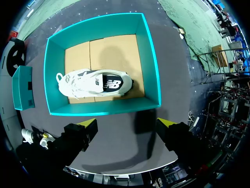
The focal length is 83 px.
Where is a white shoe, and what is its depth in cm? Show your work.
Position in the image: (93, 82)
Edges: (94, 70), (95, 97)
Apparent size = sqrt((95 - 94)**2 + (97 - 70)**2) = 27 px
Real size ~ 8.0 cm
Depth = focal length * real size / apparent size = 83 * 8.0 / 27 = 24.6 cm
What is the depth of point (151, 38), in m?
0.191
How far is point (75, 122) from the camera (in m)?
0.338
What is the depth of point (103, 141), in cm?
35.4
